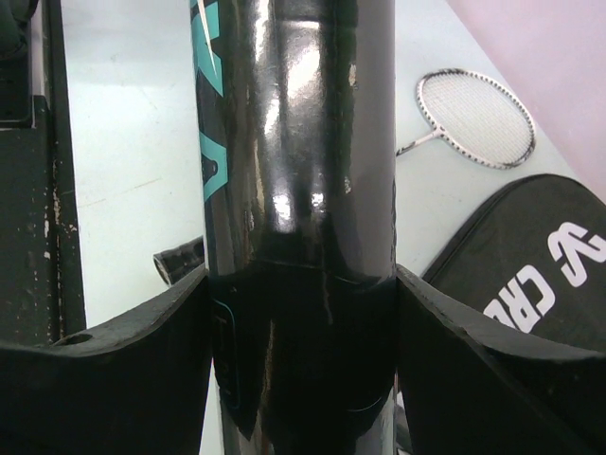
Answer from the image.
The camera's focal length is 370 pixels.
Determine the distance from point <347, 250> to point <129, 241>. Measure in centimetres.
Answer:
27.3 centimeters.
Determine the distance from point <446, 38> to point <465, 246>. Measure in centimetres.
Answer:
46.7 centimeters.
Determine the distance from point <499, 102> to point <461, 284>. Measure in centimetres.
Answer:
39.6 centimeters.
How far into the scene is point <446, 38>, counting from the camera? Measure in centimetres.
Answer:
68.6 centimeters.
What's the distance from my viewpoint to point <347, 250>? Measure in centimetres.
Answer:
10.1 centimeters.
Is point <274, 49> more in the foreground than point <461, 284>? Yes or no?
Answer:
Yes.
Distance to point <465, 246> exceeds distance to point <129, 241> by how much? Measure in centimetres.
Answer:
10.4 centimeters.
